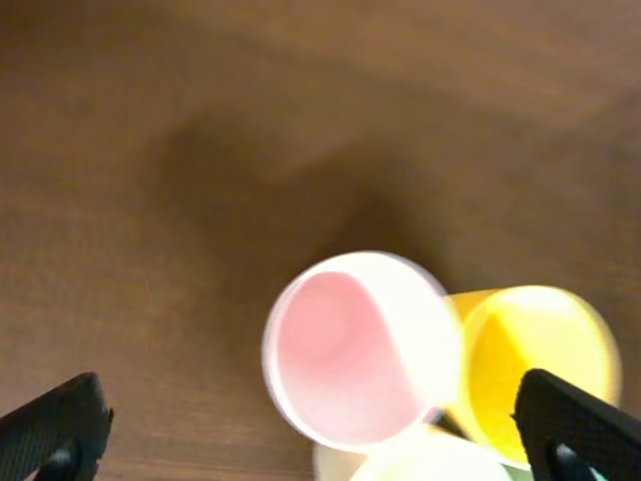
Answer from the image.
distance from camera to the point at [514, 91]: 0.295 meters
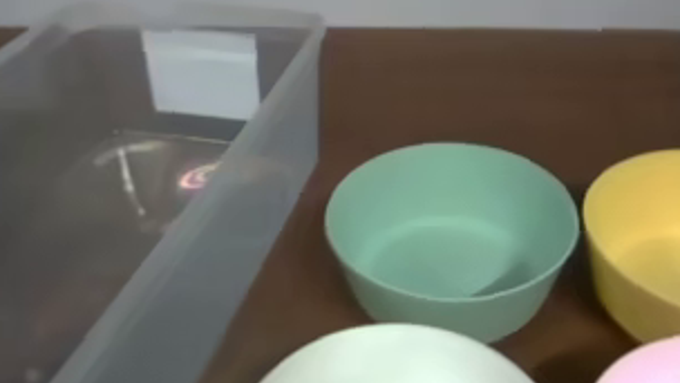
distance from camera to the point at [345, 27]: 0.647 meters
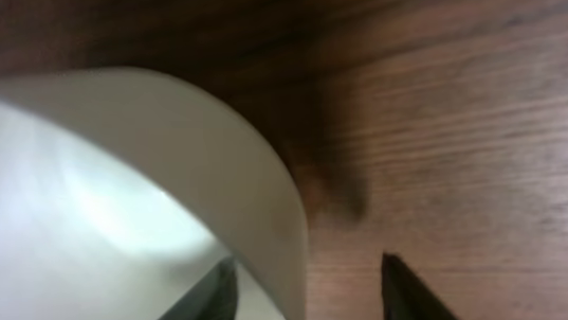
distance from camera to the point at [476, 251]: 0.105 meters
